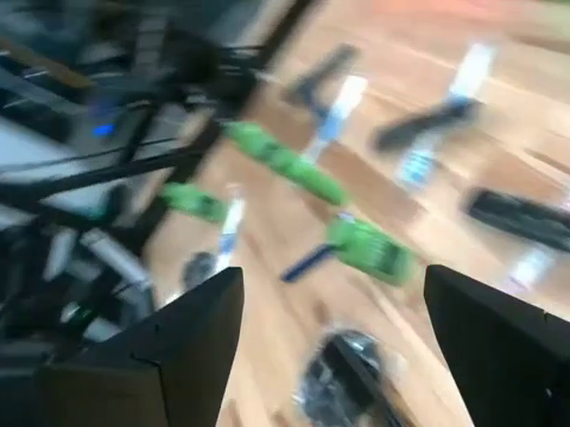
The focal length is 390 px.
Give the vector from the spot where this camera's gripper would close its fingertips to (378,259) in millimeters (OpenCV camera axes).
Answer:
(62, 19, 207)

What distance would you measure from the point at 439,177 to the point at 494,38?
0.157m

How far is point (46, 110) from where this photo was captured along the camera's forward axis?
10.372 feet

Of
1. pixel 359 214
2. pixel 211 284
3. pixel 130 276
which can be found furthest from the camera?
pixel 130 276

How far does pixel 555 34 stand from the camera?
0.332 metres

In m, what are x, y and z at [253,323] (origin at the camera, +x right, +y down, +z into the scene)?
(-0.038, 0.136, 0.479)

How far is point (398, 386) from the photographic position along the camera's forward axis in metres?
0.317

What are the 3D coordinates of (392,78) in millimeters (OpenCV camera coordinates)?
(132, -165, 464)

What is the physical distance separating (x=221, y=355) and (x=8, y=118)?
3759mm

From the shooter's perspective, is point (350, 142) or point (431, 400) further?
point (350, 142)

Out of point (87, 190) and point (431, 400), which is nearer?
point (431, 400)

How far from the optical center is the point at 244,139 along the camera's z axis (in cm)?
50.5

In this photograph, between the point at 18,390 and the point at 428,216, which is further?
the point at 428,216

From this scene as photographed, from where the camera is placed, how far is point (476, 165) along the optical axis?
341 millimetres

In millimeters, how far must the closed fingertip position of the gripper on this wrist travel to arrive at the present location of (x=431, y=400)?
246

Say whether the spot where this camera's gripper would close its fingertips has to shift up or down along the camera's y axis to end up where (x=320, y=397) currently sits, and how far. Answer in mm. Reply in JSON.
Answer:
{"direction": "down", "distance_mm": 153}

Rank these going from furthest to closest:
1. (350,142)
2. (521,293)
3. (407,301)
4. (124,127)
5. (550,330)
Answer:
(124,127), (350,142), (407,301), (521,293), (550,330)

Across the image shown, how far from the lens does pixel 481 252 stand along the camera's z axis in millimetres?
309

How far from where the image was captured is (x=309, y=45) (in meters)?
0.636

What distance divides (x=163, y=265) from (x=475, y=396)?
2.256ft

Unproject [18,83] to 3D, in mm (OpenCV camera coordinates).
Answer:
(-1987, -972, 2950)

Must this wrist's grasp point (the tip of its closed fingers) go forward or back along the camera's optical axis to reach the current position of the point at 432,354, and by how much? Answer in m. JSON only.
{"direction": "forward", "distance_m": 0.198}

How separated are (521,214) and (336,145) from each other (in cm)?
25.3

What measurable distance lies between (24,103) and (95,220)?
3024 mm

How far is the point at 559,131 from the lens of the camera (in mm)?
298

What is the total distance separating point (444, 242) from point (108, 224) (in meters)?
0.638

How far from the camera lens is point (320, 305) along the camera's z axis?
1.353 ft
